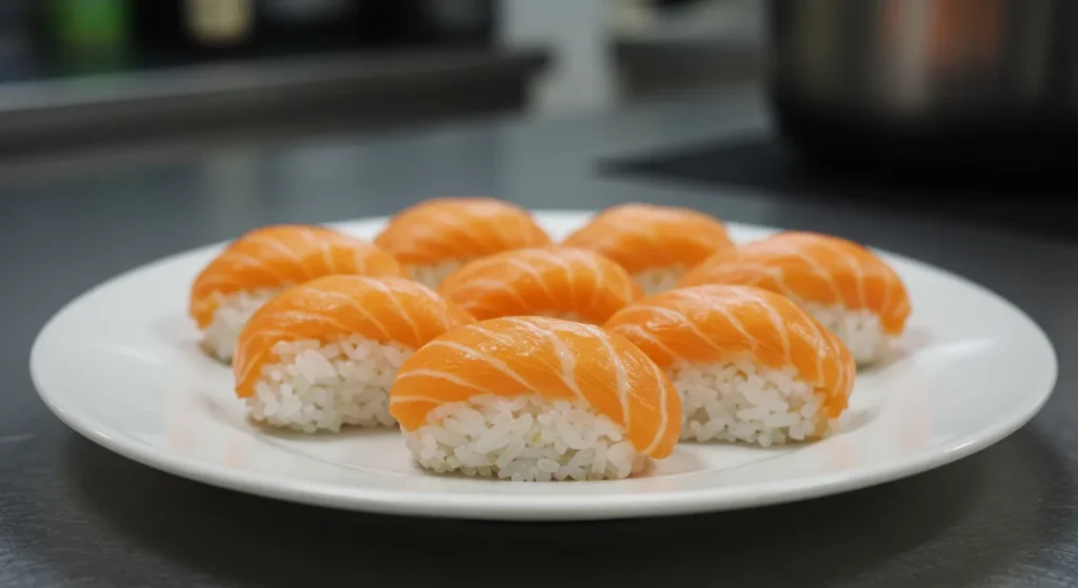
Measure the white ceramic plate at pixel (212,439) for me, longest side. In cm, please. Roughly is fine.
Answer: It's about 23 cm long.
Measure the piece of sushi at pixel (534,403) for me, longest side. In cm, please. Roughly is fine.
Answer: It's about 6 cm long.
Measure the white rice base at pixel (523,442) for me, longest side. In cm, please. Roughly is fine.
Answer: It's about 5 cm long.
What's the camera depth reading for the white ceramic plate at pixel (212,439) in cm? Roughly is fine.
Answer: It's about 42 cm away.
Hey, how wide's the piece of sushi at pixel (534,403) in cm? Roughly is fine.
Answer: I'd estimate 4 cm.
